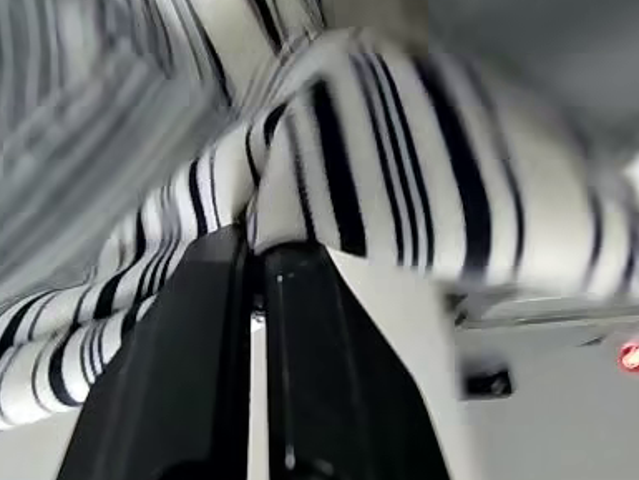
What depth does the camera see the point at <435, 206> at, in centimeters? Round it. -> 11 centimeters
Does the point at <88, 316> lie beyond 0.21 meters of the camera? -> nope
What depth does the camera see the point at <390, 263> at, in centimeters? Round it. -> 10 centimeters
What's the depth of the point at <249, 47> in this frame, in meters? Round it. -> 0.18 meters
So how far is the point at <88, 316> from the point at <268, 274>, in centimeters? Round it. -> 7 centimeters
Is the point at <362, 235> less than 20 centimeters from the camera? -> yep
